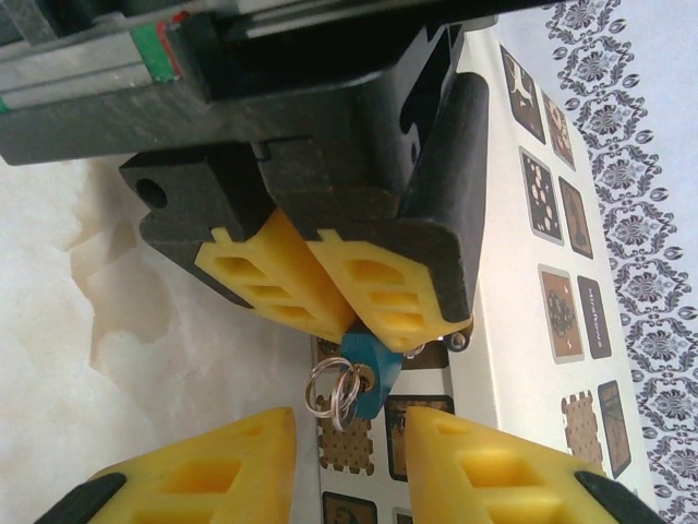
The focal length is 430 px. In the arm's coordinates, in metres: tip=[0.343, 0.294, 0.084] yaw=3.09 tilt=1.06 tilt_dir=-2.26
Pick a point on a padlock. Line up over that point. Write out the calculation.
Padlock: at (365, 379)
Going straight down, the gripper lands at: (190, 424)
Offset right in the image ≈ 0.012 m
Offset up in the image ≈ 0.011 m
Image right, in the arm's axes = (cos(yaw), sin(yaw)) = (cos(3.09), sin(3.09)) = (-0.999, 0.052)
Image up, in the arm's axes = (-sin(yaw), cos(yaw)) = (-0.052, -0.999)
Move = offset right × image right + offset up × image up = 0.012 × (-0.999, 0.052) + 0.011 × (-0.052, -0.999) = (-0.013, -0.010) m
Target = tip + move = (0.343, 0.294) + (-0.013, -0.010) = (0.330, 0.284) m
Length of the move = √((-0.013)² + (-0.010)²) = 0.016 m
Lined up before moving (within 0.02 m)? 0.016 < 0.02, so yes
